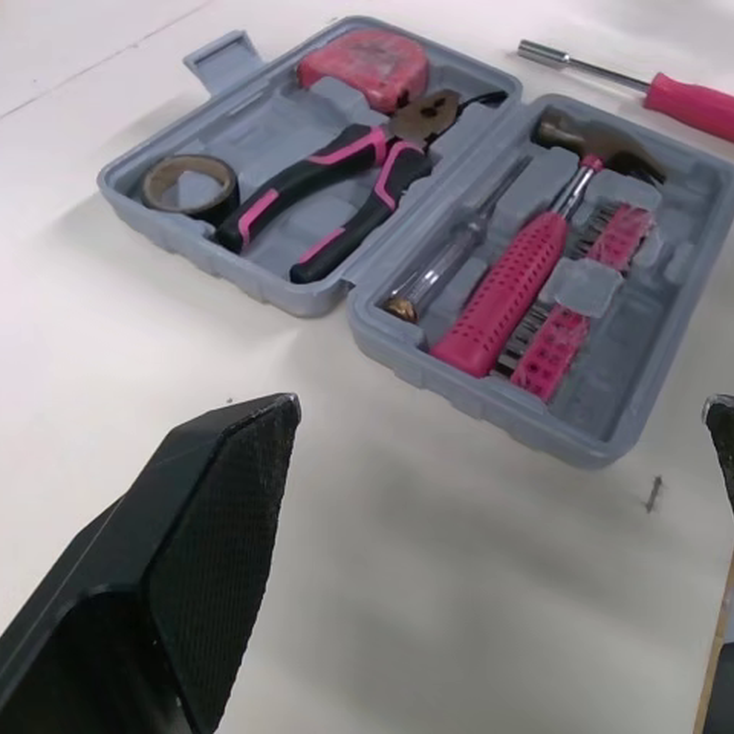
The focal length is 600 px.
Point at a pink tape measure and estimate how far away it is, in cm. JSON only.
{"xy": [355, 63], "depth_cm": 32.4}
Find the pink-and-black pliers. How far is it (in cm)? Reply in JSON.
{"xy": [366, 222], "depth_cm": 26.2}
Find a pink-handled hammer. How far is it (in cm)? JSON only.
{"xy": [511, 282], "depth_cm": 24.6}
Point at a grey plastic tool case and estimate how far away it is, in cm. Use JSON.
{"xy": [474, 383], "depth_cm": 21.4}
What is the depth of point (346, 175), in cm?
28.3
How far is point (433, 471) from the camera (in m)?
0.209
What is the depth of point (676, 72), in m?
0.401
